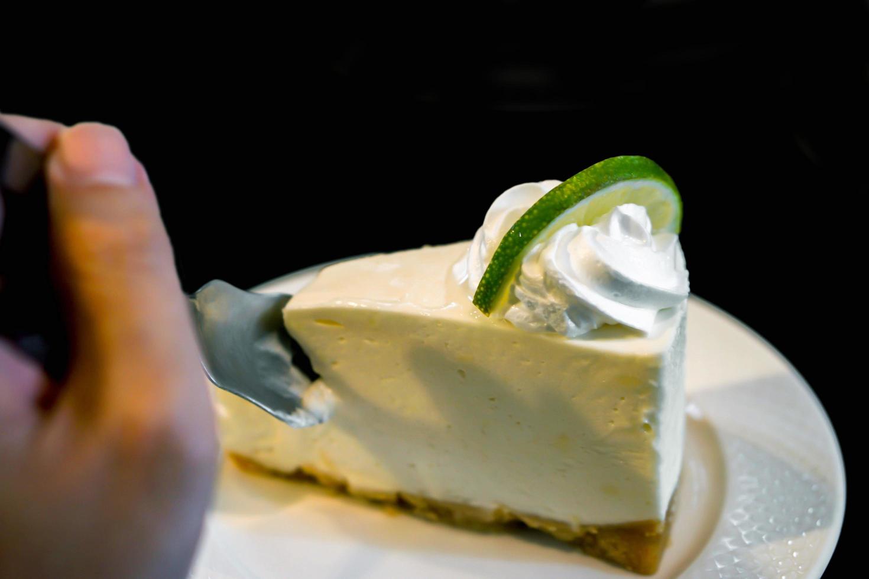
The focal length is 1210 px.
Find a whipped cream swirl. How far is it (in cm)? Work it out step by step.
Position in the image: (582, 269)
Edge pixels: (467, 253), (687, 283)
Apparent span = sqrt((687 - 467)^2 + (283 - 253)^2) = 222 px
Real span ≈ 4.6 cm
Depth = focal length * real span / apparent span = 1210 * 4.6 / 222 = 25.1 cm
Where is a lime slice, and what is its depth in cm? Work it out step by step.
Position in the image: (580, 211)
Edge pixels: (473, 294), (663, 169)
Apparent span = sqrt((663 - 473)^2 + (294 - 169)^2) = 227 px
Real span ≈ 4.7 cm
Depth = focal length * real span / apparent span = 1210 * 4.7 / 227 = 25.1 cm
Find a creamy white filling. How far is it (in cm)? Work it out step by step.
Position in the image: (475, 399)
Edge pixels: (218, 396), (680, 441)
Apparent span = sqrt((680 - 218)^2 + (441 - 396)^2) = 464 px
Real span ≈ 10.4 cm
Depth = focal length * real span / apparent span = 1210 * 10.4 / 464 = 27.1 cm
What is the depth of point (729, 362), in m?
0.314
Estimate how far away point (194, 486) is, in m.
0.167
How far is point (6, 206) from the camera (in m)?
0.169
